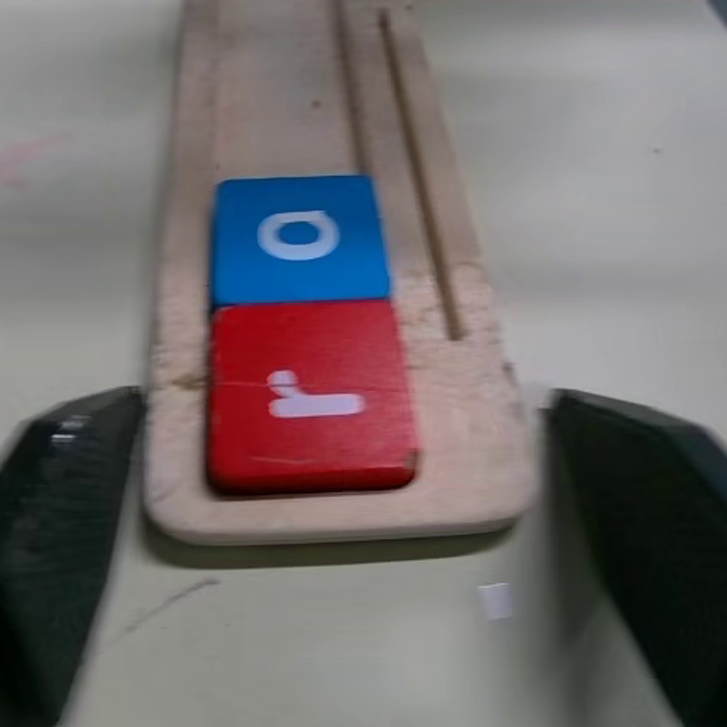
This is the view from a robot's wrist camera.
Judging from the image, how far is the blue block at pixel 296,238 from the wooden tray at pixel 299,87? 5.5 cm
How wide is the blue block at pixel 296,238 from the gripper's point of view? 2.9 cm
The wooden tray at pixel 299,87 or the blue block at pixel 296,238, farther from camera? The wooden tray
